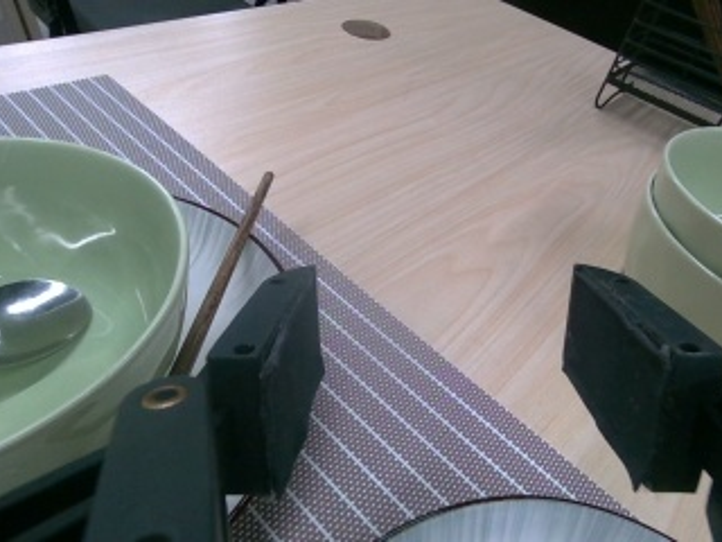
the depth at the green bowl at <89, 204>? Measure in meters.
0.187 m
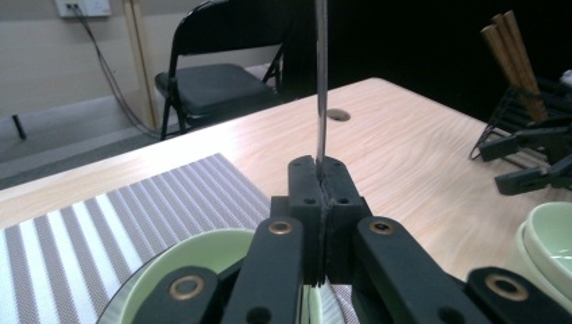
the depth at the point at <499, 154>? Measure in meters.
0.368 m
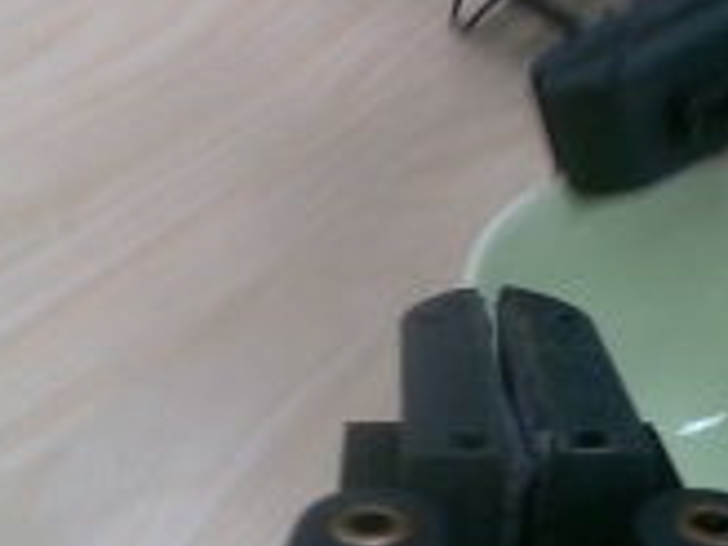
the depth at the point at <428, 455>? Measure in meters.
0.081 m
